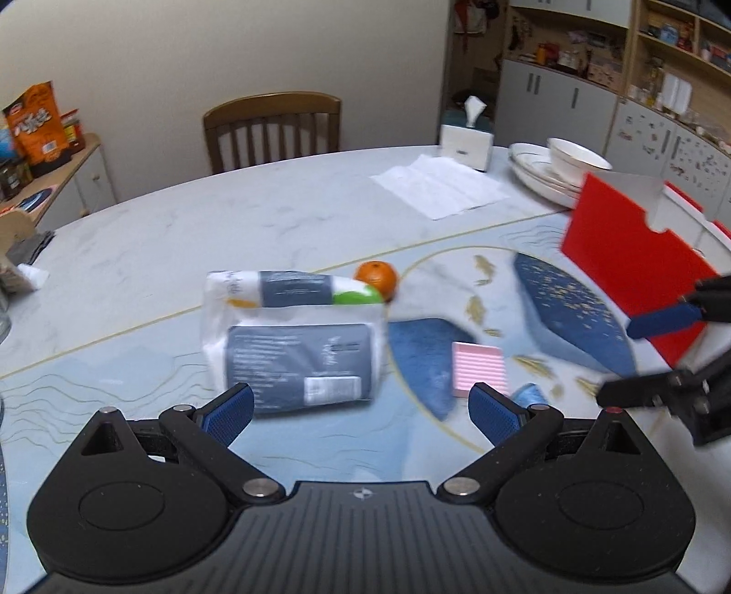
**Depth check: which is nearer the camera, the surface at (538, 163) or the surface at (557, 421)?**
Looking at the surface at (538, 163) and the surface at (557, 421), the camera sits closer to the surface at (557, 421).

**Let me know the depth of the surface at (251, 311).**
The surface at (251, 311) sits 20.6 centimeters from the camera.

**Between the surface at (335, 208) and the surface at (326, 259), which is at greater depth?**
Out of the surface at (335, 208) and the surface at (326, 259), the one further from the camera is the surface at (335, 208).

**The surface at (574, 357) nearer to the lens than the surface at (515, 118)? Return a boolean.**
true

